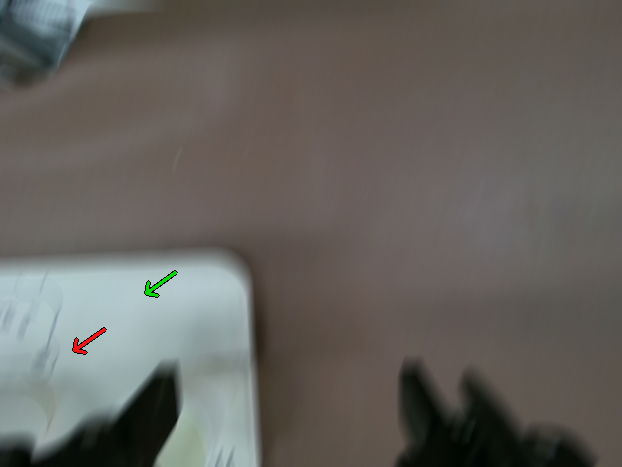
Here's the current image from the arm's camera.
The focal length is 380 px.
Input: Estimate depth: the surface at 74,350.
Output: Estimated at 34.5 centimeters.
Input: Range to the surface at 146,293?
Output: I'd estimate 33.8 centimeters.
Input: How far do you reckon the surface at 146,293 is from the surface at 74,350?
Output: That's roughly 8.9 centimeters.
